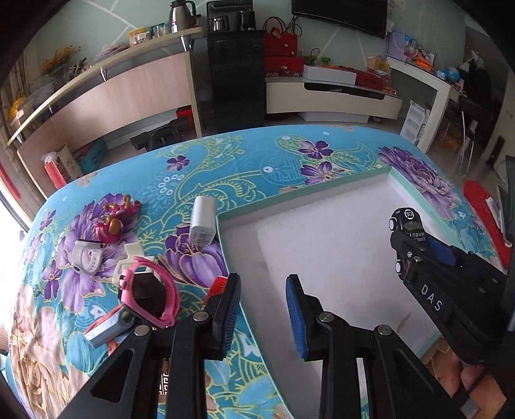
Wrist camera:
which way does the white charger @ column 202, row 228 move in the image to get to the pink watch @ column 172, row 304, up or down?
down

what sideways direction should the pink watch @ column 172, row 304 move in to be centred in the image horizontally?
right

